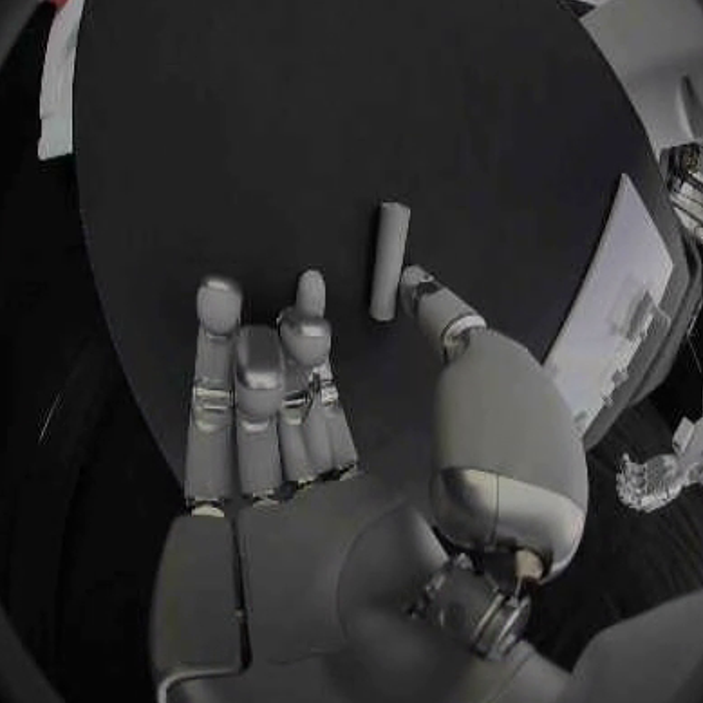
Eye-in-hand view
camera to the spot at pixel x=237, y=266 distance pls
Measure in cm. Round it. I'd say 11 centimeters.
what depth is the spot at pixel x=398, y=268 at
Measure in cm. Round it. Around 11 centimeters.
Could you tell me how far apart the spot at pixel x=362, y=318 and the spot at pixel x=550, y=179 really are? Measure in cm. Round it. It's about 15 centimeters.
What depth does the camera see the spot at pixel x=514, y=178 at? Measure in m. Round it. It's 0.11 meters away.
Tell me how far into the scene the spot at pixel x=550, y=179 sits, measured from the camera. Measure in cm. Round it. 11 centimeters, roughly.
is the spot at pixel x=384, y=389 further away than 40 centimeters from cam No
